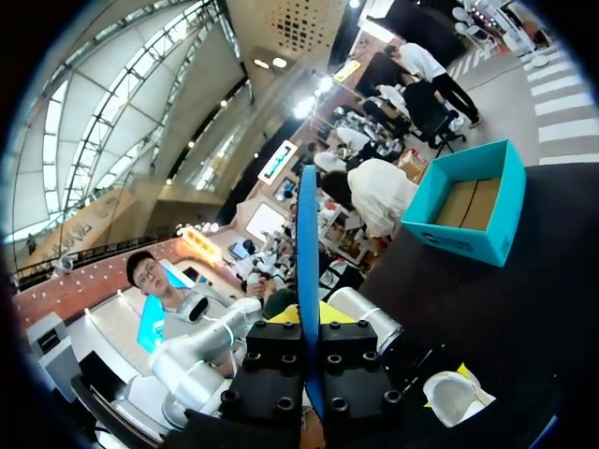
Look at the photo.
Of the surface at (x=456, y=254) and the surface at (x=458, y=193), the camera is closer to the surface at (x=456, y=254).
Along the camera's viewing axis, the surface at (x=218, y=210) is 7.05 m out.
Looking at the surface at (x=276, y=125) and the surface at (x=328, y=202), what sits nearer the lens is the surface at (x=328, y=202).
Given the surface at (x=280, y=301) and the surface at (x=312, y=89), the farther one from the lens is the surface at (x=312, y=89).
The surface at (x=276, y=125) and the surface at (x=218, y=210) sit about 3.87 m from each other.
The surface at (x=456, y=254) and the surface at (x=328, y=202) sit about 2.55 m from each other.
